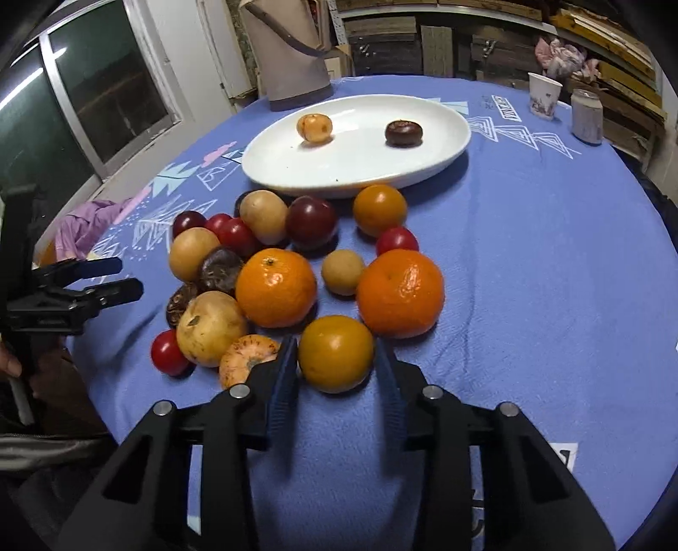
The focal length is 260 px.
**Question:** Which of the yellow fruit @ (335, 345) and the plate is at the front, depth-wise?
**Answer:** The yellow fruit.

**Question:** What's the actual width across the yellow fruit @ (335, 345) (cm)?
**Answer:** 3.3 cm.

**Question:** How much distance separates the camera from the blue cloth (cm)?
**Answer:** 14.3 cm.

